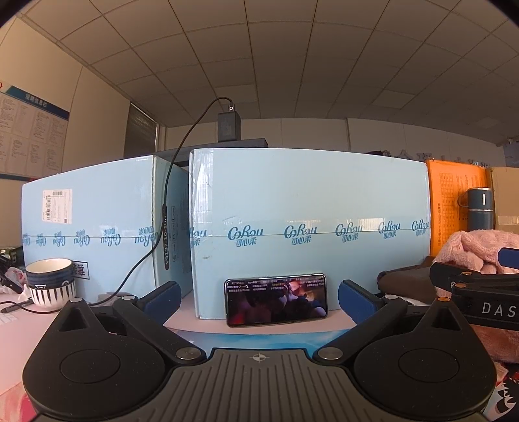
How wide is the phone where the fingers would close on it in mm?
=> about 76 mm
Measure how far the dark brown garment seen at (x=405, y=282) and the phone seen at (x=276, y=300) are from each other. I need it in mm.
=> about 208 mm
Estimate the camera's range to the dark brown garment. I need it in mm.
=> about 320 mm
